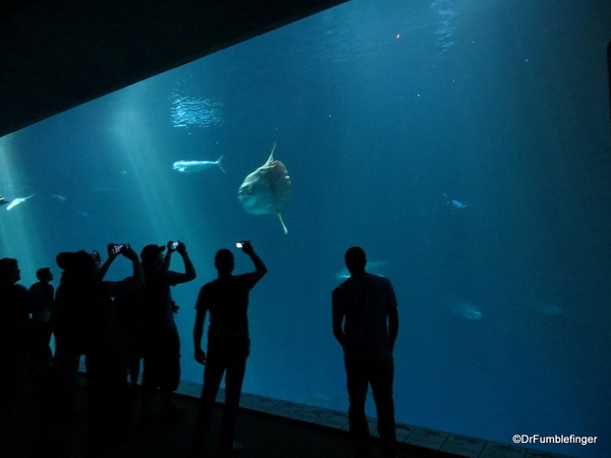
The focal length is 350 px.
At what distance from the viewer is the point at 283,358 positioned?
3925 centimetres

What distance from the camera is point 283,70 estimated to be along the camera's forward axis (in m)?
24.1

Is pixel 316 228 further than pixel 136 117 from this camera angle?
Yes

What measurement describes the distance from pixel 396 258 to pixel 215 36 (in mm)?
59559

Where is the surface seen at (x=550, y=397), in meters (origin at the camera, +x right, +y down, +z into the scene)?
(23.72, 16.32, 33.69)

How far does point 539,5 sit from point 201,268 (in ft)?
203

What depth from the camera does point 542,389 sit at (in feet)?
119

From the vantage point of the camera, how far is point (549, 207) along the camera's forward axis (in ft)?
154

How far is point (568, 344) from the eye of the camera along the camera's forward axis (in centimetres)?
4531

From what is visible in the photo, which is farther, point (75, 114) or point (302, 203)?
point (302, 203)

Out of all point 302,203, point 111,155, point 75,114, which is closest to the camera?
point 75,114

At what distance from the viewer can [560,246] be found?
42.3m

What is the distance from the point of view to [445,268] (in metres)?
61.4

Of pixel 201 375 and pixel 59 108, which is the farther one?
pixel 201 375

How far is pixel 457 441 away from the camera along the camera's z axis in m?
3.54

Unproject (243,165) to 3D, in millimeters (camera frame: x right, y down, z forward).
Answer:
(-8209, -8481, 46344)

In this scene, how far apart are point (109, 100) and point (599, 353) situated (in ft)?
160

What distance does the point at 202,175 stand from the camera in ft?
171

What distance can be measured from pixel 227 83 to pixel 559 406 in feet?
127

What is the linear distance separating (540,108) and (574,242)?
1972cm

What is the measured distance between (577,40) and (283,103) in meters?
21.3

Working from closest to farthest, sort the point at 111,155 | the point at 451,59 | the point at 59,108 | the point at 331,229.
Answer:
the point at 59,108, the point at 451,59, the point at 111,155, the point at 331,229

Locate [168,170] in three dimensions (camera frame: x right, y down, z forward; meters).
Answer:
(-21.71, -9.28, 55.12)
